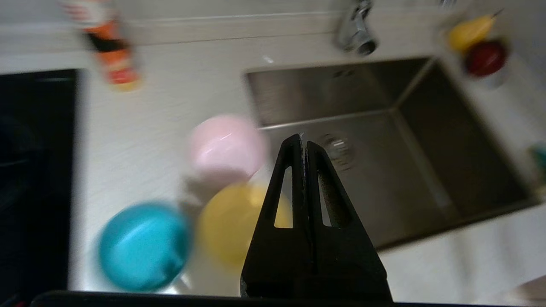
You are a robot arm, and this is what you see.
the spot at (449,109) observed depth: 68.9 centimetres.
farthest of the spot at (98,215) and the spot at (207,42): The spot at (207,42).
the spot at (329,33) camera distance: 66.9 centimetres.
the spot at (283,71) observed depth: 60.2 centimetres.
